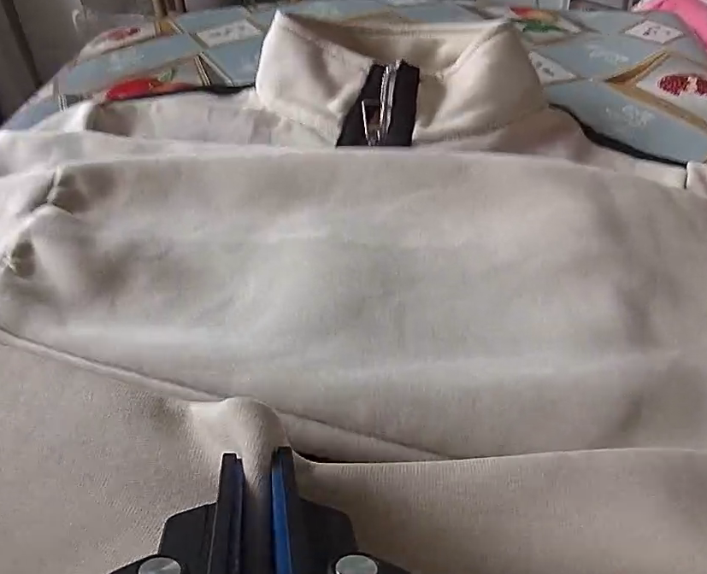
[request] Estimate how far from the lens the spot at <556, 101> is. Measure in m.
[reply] 0.377 m.
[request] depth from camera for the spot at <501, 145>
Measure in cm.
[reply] 30.3 cm.
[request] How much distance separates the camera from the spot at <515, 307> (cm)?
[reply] 20.5 cm.
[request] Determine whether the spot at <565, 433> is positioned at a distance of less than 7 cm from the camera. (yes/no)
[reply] No.
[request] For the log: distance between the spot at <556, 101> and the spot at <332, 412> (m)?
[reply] 0.330 m.
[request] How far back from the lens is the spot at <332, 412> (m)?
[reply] 0.165 m.
